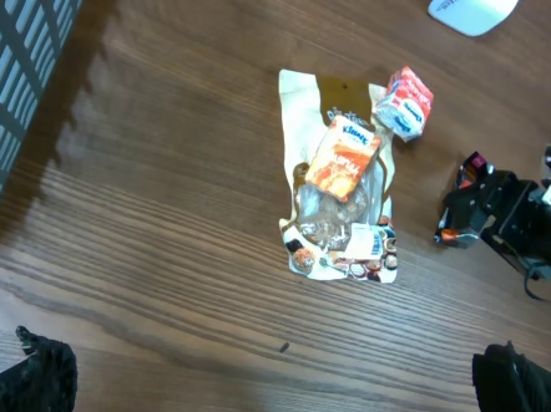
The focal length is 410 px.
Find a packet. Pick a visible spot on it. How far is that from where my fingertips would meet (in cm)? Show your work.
Where the fingertips would meet: at (274, 368), depth: about 9.5 cm
Packet: at (339, 235), depth: about 43.4 cm
Forward = object depth - fingertip depth = 43.4 - 9.5 = 33.9 cm
Right of the fingertips: about 6.7 cm
Down from the fingertips: about -2.2 cm
Distance = sqrt(forward^2 + right^2 + down^2) = sqrt(33.9^2 + 6.7^2 + (-2.2)^2) = 34.6 cm
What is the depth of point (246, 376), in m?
0.429
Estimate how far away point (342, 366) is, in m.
0.468
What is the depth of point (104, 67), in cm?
38.0
